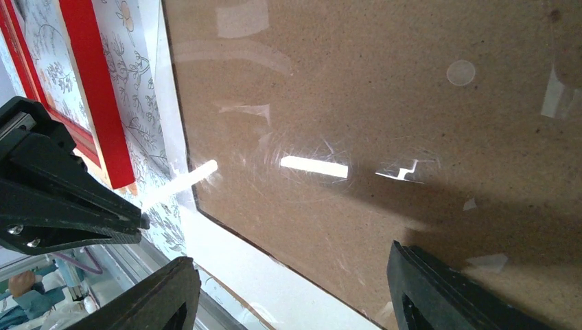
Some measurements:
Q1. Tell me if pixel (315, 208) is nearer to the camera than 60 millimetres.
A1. nope

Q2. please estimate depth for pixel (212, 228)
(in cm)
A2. It's roughly 17.9 centimetres from the lens.

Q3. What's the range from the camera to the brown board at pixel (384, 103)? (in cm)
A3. 7.9 centimetres or so.

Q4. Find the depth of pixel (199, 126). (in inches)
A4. 5.8 inches from the camera.

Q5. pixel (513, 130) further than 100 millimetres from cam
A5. nope

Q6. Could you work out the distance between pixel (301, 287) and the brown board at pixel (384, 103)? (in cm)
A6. Estimated: 9.2 centimetres.

